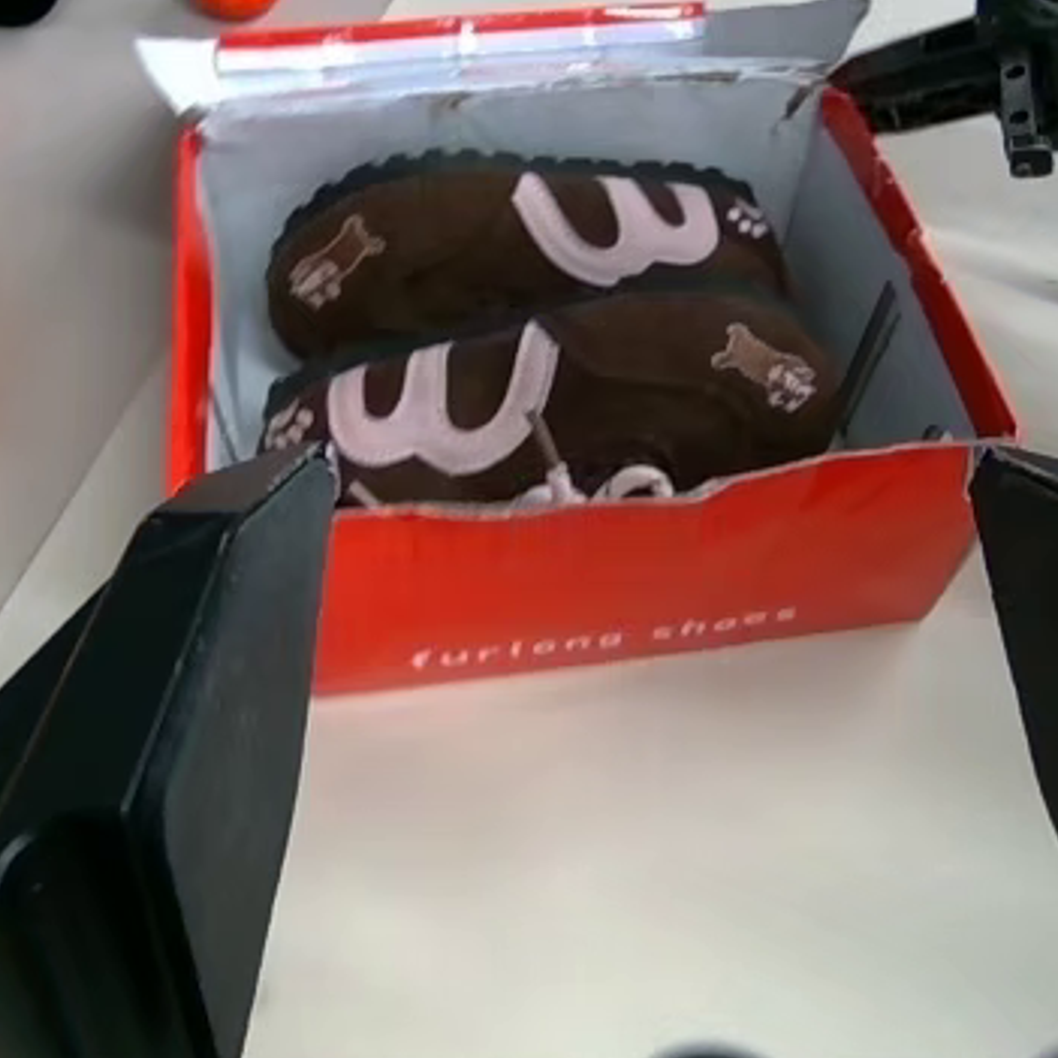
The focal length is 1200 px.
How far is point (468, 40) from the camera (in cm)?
40.7
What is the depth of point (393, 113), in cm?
35.8
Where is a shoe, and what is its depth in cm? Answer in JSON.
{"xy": [441, 242], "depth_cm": 35.0}
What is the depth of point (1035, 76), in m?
0.35
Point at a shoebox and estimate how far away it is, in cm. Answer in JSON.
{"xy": [848, 538], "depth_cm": 29.4}
